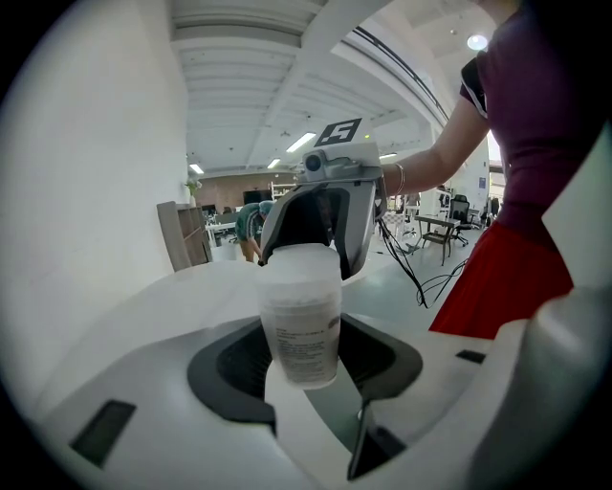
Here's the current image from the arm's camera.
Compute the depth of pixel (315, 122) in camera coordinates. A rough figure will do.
Approx. 2.5 m
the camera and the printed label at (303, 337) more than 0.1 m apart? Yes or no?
No
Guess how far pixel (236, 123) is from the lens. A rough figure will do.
Approx. 2.2 m
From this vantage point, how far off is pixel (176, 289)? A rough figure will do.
Approx. 0.3 m
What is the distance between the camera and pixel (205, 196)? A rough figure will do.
Approx. 4.1 m
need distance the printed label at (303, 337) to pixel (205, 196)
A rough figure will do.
Approx. 5.5 m
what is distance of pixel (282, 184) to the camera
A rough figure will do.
Approx. 4.7 m
